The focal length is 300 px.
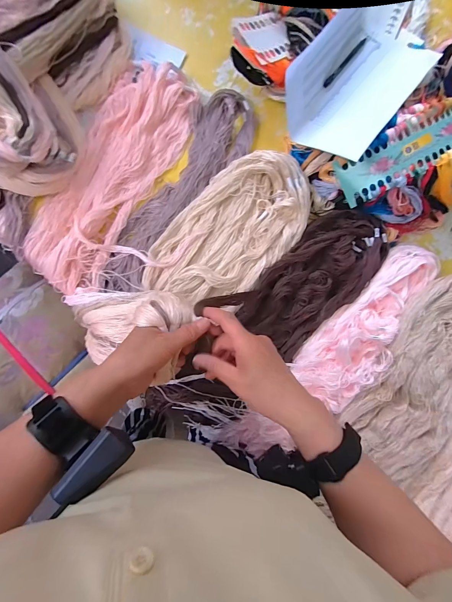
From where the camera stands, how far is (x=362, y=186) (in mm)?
486

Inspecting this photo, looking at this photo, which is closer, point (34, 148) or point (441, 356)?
point (34, 148)

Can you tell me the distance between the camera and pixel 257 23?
48.2cm

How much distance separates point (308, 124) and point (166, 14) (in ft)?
1.062

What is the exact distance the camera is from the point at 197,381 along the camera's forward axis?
484mm

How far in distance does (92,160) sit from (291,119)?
1.079 ft

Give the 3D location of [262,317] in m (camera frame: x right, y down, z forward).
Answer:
(0.062, 0.028, 0.510)

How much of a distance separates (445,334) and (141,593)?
59.9 cm

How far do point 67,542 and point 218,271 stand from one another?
389 mm

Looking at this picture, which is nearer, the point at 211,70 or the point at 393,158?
the point at 393,158

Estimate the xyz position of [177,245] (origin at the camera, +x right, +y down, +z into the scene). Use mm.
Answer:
(-81, -94, 499)

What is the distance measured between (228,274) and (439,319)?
40.1cm

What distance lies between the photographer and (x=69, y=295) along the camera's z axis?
0.496m

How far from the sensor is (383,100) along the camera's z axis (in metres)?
0.491

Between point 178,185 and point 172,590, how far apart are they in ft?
1.632

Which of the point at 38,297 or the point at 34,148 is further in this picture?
the point at 38,297

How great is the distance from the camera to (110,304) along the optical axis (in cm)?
44.2

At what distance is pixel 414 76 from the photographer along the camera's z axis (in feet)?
1.652

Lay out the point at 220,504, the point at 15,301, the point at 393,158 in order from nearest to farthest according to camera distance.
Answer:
1. the point at 220,504
2. the point at 393,158
3. the point at 15,301

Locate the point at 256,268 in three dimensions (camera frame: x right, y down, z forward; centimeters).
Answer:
(5.2, -5.5, 50.5)

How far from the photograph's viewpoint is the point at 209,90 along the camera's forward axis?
0.530m

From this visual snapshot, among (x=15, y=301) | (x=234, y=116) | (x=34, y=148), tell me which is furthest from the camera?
(x=15, y=301)

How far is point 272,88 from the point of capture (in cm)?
51.2
